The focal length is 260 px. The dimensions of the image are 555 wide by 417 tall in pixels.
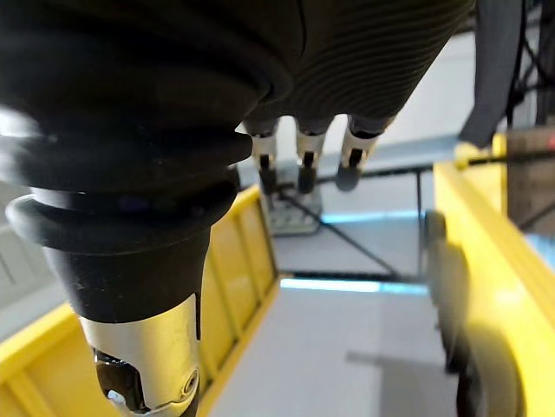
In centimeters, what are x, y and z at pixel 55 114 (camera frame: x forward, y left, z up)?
(4.2, 3.4, 1.7)

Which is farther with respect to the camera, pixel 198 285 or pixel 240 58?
pixel 198 285

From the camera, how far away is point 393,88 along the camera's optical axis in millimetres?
75

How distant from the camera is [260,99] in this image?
0.067 meters

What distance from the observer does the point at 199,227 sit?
61 millimetres

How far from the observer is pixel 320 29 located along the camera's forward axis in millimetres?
55

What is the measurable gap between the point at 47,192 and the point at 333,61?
0.225 feet

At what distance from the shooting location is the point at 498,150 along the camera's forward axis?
1.117 meters

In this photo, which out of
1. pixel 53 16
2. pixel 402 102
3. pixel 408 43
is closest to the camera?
pixel 53 16

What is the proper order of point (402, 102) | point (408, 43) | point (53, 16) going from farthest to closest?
point (402, 102) → point (408, 43) → point (53, 16)

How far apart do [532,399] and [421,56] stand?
11.98 inches

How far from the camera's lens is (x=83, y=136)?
45mm

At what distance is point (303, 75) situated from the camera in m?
0.069

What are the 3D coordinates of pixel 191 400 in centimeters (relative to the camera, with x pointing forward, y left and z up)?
(8.6, 2.6, -5.9)

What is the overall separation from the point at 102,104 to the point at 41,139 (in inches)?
0.49

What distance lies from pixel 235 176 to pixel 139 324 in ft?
0.150

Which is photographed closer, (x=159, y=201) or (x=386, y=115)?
(x=159, y=201)

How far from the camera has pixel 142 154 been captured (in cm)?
4.7

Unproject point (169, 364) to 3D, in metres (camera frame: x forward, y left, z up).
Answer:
(0.074, 0.028, -0.041)

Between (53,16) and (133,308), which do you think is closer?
(53,16)

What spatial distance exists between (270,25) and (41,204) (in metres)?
0.056

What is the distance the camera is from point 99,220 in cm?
5.1
